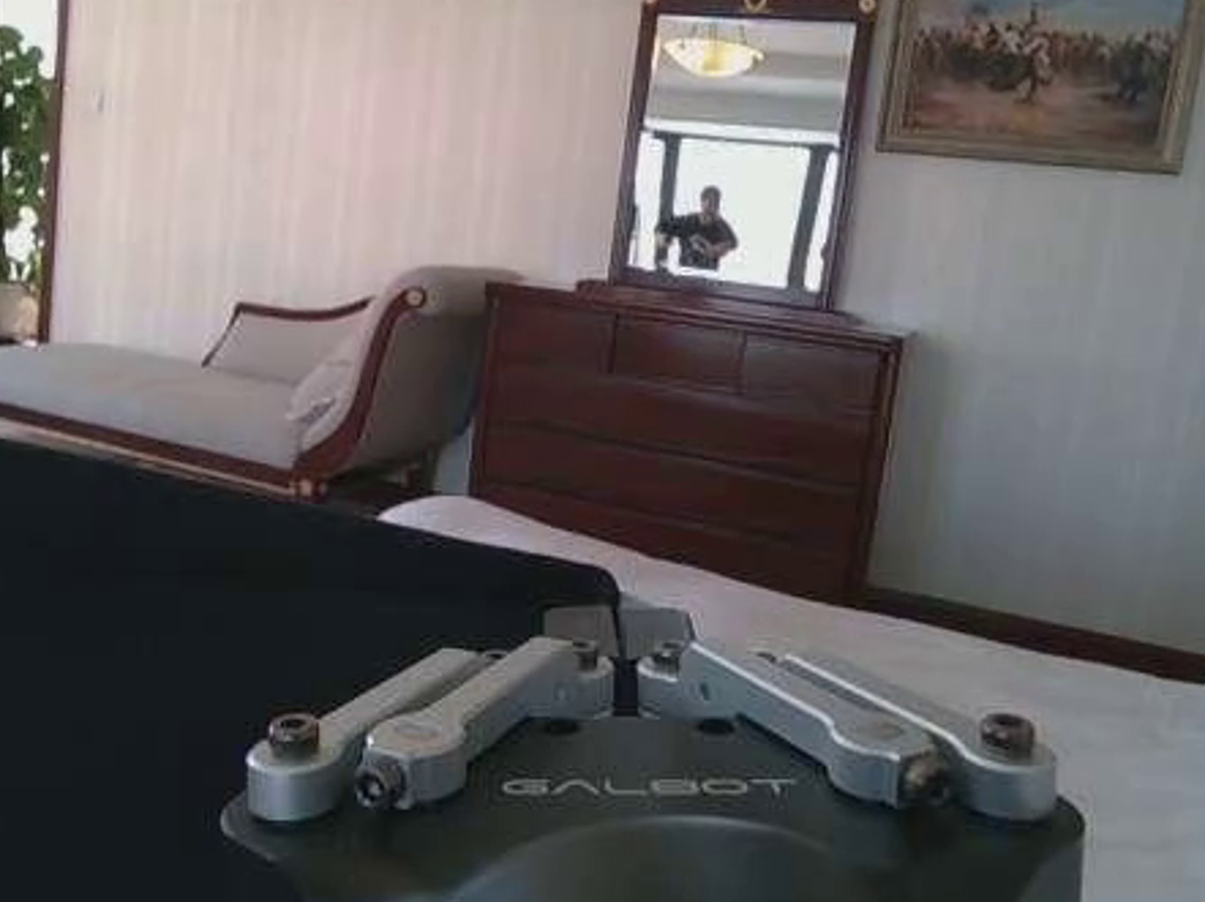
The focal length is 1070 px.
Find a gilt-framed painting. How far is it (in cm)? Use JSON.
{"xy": [1042, 47], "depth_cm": 298.4}
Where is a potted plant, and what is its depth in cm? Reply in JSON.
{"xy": [17, 94], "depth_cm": 477.8}
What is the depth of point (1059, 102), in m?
2.984
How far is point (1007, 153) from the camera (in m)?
3.043
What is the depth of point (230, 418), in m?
3.188
